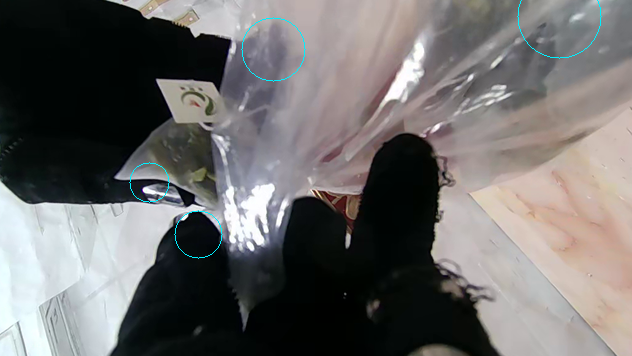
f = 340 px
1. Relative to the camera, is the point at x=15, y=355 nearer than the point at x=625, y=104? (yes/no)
no
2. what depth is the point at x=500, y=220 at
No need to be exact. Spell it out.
forty-eight centimetres
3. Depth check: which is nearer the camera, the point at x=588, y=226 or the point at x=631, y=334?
the point at x=588, y=226
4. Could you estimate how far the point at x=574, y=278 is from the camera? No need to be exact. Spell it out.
forty centimetres
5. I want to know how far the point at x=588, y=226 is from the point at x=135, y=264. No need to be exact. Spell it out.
sixty centimetres
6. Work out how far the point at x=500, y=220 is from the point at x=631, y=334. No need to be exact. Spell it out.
eighteen centimetres
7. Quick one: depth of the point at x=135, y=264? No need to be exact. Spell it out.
fifty-three centimetres
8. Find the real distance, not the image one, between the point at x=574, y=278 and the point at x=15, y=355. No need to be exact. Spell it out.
eighty-two centimetres
